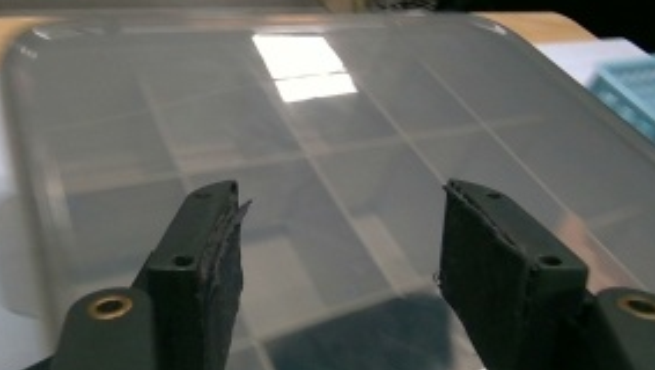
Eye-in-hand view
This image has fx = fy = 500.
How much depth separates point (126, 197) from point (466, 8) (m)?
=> 1.370 metres
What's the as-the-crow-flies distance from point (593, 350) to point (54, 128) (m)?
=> 0.200 metres
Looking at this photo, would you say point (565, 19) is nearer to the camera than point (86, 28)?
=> no
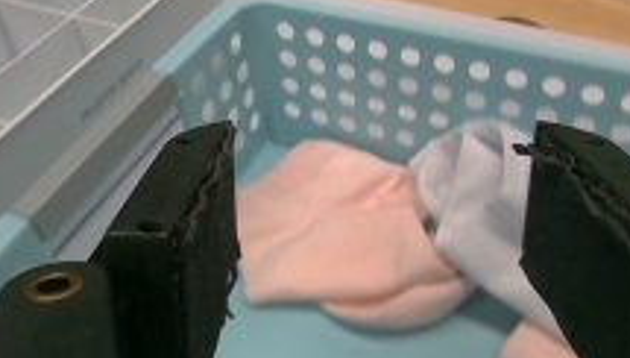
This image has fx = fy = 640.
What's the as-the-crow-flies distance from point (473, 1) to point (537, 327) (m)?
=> 0.282 metres
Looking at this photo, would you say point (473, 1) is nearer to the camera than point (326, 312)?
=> no
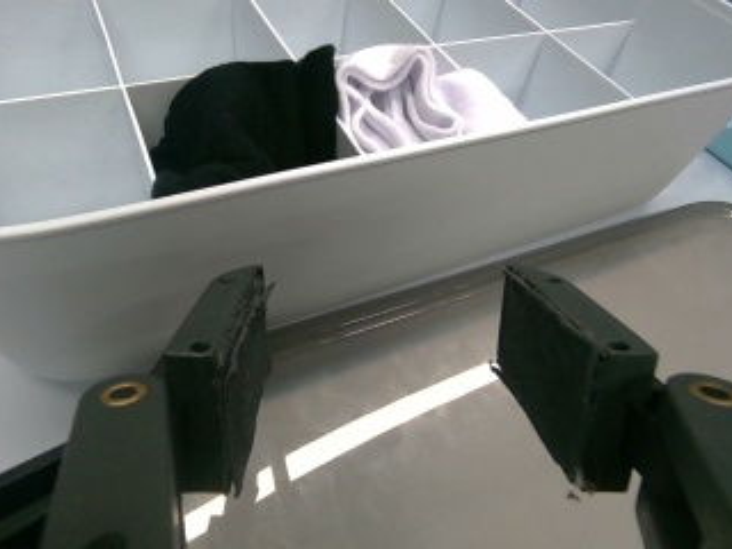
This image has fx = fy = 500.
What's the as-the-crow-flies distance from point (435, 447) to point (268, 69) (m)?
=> 0.132 metres
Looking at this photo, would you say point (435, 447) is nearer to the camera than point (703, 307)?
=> yes
